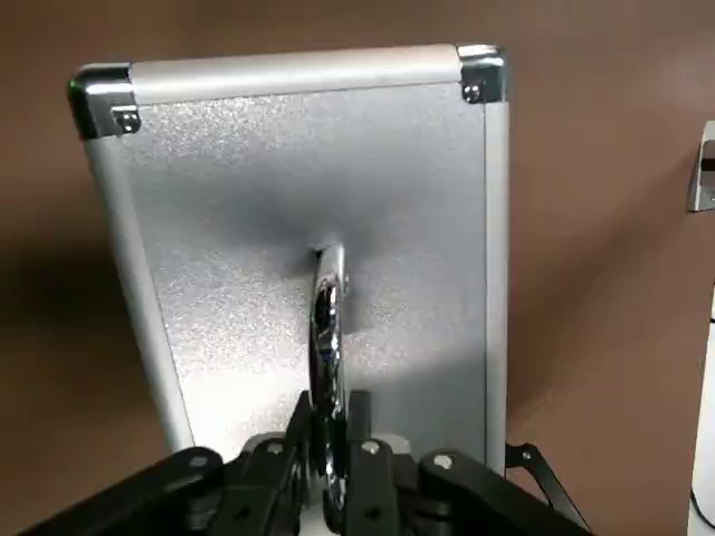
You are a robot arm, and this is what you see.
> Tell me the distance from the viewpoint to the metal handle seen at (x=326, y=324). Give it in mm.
131 mm.
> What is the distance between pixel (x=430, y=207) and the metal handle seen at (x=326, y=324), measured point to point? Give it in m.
0.067 m.
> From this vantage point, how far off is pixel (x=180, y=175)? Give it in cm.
14.8 cm.
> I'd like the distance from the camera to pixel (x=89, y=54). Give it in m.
0.263 m.
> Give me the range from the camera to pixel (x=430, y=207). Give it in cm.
16.9 cm.
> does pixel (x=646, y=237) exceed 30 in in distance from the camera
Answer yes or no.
No.
